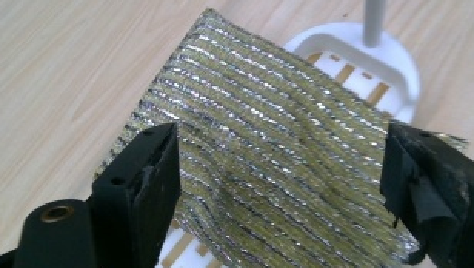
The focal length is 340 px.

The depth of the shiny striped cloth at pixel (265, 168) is 0.134 m.
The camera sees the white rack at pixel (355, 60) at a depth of 0.150 m.
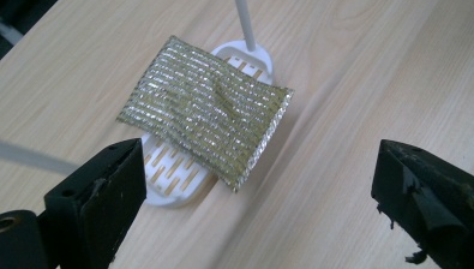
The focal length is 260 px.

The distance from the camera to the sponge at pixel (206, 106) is 0.215 m.
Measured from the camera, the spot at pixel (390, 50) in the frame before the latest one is 0.136 m away.
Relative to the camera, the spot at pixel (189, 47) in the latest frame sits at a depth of 0.237 m.
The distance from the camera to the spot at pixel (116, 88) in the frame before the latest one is 0.210 m.
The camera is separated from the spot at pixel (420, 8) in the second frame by 0.248 m.
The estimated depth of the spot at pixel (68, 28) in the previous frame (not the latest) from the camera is 0.238 m.
